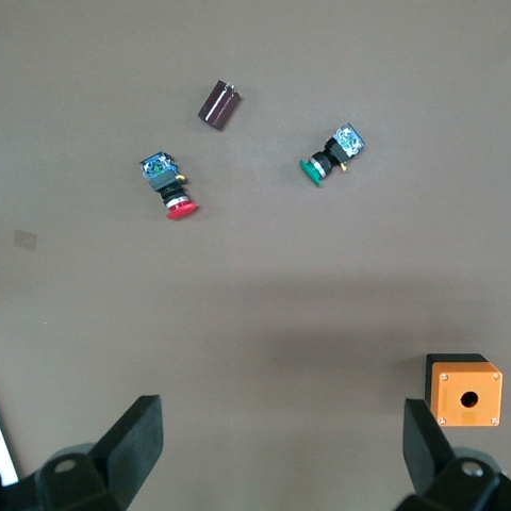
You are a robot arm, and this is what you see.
A cursor meant for the red button @ column 169, row 184 was placed on the green-capped button @ column 331, row 157 by mistake. Which direction, as seen in this photo, corrects it: right or left? Left
Which way should I slide the crop box to centre the orange box @ column 465, row 391, right or left? Right
If the two objects switched spots, which would shift left in the camera's view, the red button @ column 169, row 184 or the green-capped button @ column 331, row 157? The green-capped button
